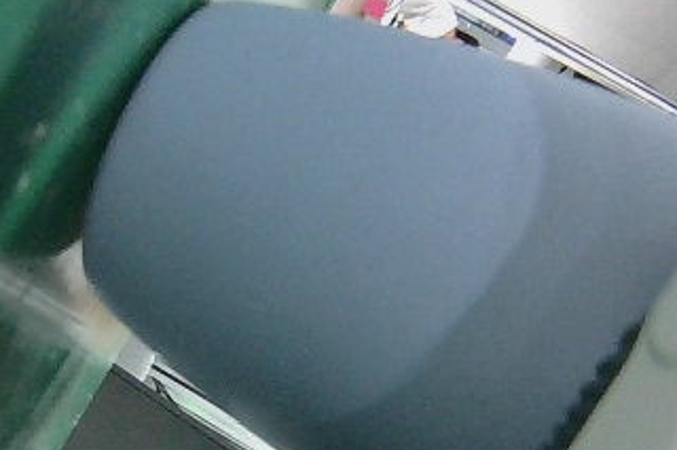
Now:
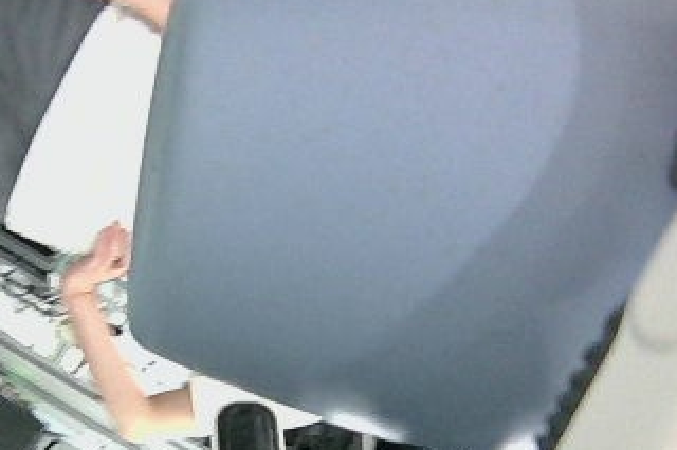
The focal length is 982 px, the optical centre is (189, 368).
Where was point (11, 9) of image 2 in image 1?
hidden
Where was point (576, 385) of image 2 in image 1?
on the gripper
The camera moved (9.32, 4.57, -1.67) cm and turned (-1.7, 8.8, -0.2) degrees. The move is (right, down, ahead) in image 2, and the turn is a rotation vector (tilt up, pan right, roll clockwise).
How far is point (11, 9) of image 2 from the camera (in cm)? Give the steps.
Match in image 1: hidden, so can't triangulate
Depth by eye ≈ 137.4 cm
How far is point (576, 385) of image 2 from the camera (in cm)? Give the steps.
Match in image 1: it moves with the camera, so can't triangulate
Depth by eye ≈ 8.6 cm
